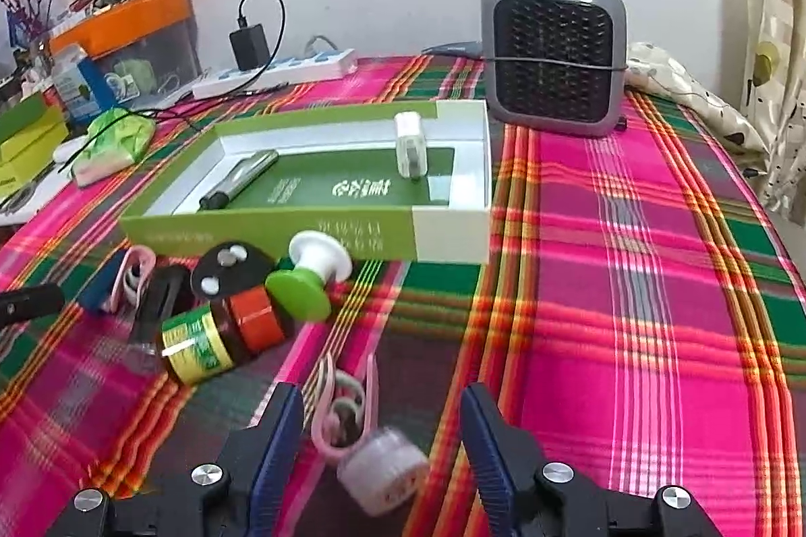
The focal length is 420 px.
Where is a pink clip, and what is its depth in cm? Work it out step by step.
Position in the image: (355, 404)
Edges: (316, 404), (377, 413)
Span in pixels = sqrt((377 - 316)**2 + (413 - 404)**2) = 62 px
True span ~ 2.3 cm
Depth = focal length * true span / span in pixels = 420 * 2.3 / 62 = 15.6 cm
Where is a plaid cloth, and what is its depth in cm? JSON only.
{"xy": [641, 322], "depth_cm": 16.8}
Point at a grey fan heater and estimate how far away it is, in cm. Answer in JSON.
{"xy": [554, 36], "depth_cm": 24.7}
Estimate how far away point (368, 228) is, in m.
0.208
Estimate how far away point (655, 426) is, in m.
0.132
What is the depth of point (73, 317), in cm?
23.3
